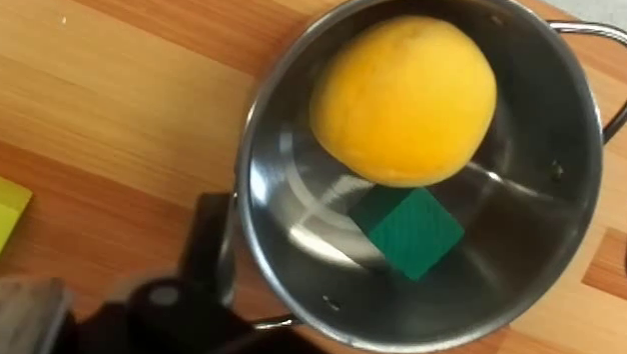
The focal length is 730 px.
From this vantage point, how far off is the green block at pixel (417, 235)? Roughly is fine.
29 cm.
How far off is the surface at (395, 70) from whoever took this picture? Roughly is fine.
26 cm.
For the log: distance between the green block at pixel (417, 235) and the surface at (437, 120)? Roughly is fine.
5 cm.
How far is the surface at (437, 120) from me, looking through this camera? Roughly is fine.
27 cm.
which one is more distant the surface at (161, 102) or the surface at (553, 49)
The surface at (161, 102).
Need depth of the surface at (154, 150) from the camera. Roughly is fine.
30 cm.
